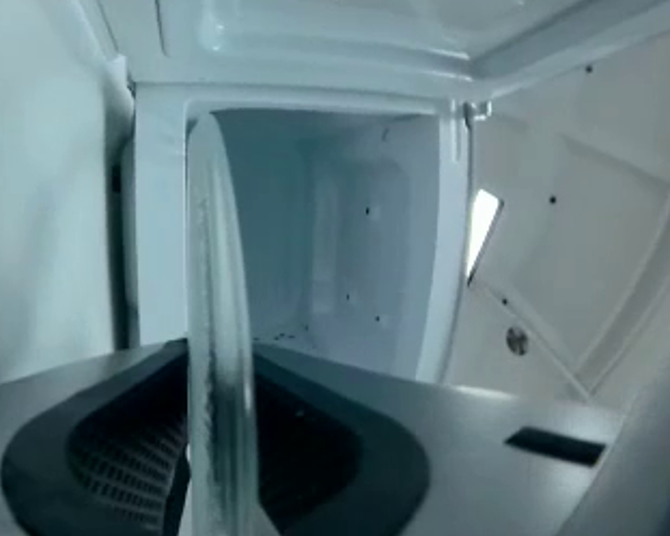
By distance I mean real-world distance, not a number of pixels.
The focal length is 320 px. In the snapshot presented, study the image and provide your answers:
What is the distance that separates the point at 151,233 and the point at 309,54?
126mm

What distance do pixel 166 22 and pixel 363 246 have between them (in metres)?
0.323

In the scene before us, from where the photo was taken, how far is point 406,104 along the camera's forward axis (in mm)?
205

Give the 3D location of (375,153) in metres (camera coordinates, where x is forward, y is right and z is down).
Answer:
(0.308, 0.043, -0.106)

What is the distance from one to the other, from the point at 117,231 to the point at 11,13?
16.3 cm

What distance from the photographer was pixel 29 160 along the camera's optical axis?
6.7cm

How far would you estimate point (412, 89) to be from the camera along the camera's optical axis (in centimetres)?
18.3

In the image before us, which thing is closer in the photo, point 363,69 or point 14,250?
point 14,250

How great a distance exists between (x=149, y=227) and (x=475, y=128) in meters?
0.238

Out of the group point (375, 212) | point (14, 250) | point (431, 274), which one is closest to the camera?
point (14, 250)

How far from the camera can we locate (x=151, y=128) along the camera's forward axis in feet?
0.471

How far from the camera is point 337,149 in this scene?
376 mm

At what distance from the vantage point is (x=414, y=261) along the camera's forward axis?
0.899 feet

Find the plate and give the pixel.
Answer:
[216, 317]

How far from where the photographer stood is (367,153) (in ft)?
1.056

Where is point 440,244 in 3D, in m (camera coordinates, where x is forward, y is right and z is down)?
(0.250, 0.077, -0.015)

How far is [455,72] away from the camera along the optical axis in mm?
162

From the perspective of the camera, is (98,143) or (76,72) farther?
(98,143)
